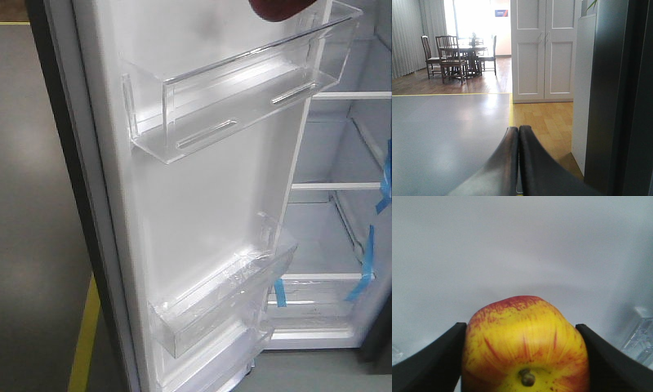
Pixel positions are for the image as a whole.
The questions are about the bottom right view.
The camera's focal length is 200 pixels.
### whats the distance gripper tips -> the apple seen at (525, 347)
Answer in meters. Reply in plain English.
The separation between the fingertips and the apple seen at (525, 347) measures 0.04 m.

